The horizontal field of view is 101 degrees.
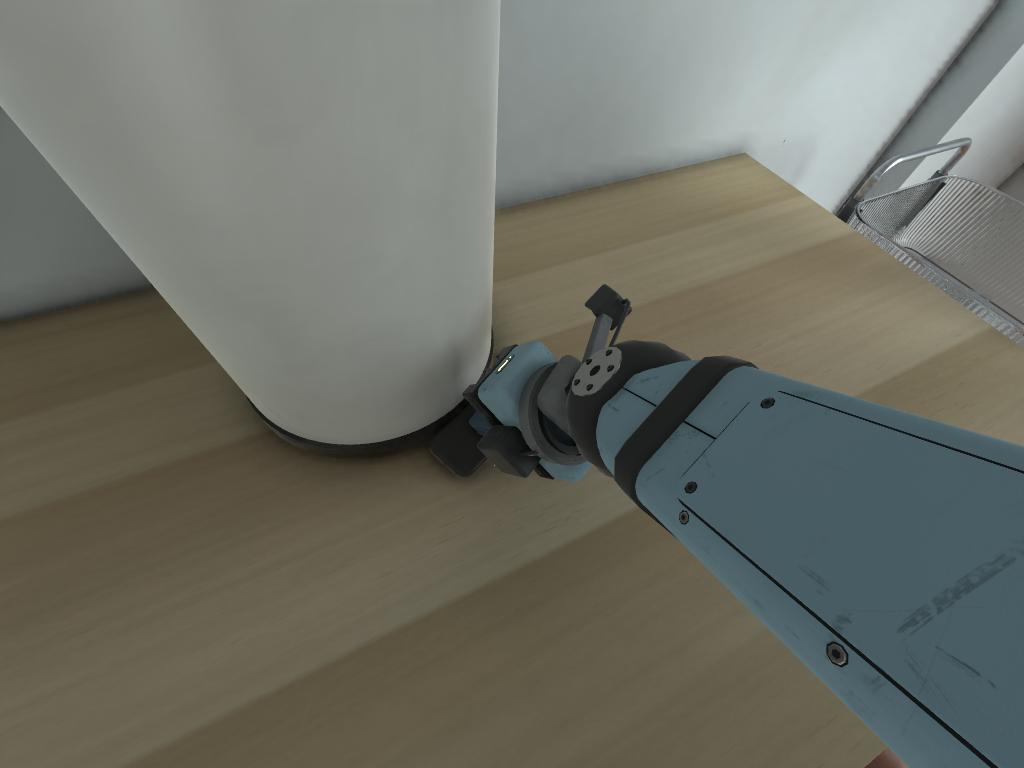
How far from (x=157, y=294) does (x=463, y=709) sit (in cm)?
52.8

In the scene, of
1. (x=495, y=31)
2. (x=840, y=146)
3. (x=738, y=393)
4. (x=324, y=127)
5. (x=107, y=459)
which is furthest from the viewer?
(x=840, y=146)

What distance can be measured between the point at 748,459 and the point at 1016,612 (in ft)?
0.189

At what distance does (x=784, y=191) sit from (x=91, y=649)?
0.968 metres

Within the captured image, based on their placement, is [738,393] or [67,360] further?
[67,360]

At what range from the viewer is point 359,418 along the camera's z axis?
0.329 m

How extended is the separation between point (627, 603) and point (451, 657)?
0.454 ft

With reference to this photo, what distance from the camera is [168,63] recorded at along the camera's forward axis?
0.136 metres

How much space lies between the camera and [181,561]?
328mm

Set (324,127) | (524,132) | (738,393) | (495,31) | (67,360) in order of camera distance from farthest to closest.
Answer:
(524,132) > (67,360) > (495,31) > (324,127) > (738,393)

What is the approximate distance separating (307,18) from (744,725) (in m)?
0.448

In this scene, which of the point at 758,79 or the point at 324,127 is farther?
the point at 758,79

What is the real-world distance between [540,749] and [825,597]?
0.903 feet

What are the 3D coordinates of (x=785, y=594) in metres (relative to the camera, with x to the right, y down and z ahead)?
(0.062, 0.048, 0.096)

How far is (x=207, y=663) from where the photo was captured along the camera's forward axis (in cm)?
29.3

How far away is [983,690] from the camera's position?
67 millimetres

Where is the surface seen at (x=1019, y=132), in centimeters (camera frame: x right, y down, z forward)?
(120.7, -59.8, 100.4)

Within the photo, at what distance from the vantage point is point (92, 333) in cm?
44.5

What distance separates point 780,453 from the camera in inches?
4.60

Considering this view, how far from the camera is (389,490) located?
0.369 m

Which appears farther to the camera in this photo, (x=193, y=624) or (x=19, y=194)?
(x=19, y=194)

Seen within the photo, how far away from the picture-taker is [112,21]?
127 mm

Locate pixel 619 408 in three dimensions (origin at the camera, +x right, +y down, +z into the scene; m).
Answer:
(0.048, 0.011, 0.187)
